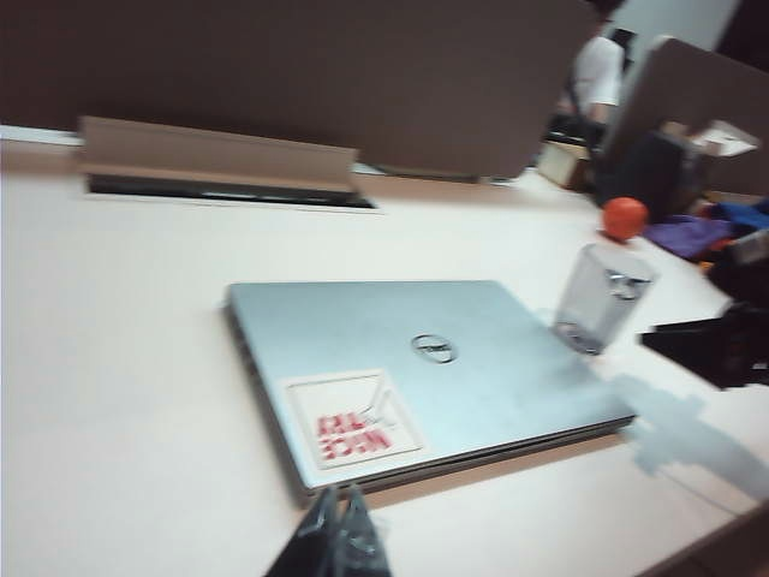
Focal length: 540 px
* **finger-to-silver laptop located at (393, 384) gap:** 34 centimetres
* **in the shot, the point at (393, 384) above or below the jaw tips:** above
